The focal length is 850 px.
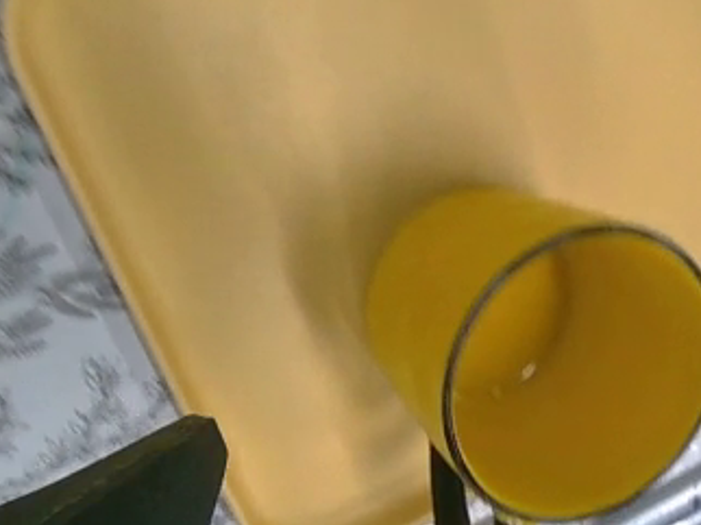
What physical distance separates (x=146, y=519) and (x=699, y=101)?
26.7 centimetres

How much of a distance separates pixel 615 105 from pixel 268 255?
0.442 feet

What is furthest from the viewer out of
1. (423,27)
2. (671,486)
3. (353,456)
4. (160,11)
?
(671,486)

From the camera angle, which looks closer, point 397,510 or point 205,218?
point 205,218

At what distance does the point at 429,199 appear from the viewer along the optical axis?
0.952 ft

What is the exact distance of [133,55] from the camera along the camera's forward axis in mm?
255

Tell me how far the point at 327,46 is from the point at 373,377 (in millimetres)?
112

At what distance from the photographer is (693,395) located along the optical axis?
0.239 meters

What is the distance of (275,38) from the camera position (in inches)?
10.42

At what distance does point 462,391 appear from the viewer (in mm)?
298

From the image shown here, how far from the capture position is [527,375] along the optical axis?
30.2 cm

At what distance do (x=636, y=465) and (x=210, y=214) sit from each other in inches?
5.94

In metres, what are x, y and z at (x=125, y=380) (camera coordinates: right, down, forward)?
(-0.070, 0.038, 0.281)

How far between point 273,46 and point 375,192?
0.181ft

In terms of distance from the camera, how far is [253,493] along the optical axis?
29.7 centimetres

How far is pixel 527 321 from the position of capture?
0.977ft

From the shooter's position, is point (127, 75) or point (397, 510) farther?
point (397, 510)

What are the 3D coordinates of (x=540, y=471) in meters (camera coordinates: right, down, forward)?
(0.058, 0.064, 0.252)

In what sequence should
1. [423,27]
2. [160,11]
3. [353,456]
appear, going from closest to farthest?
[160,11] → [423,27] → [353,456]

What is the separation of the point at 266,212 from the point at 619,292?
116mm

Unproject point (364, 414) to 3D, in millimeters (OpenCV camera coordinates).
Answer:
(6, 54, 302)

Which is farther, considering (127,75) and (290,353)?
(290,353)

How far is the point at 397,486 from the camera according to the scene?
31.3 centimetres
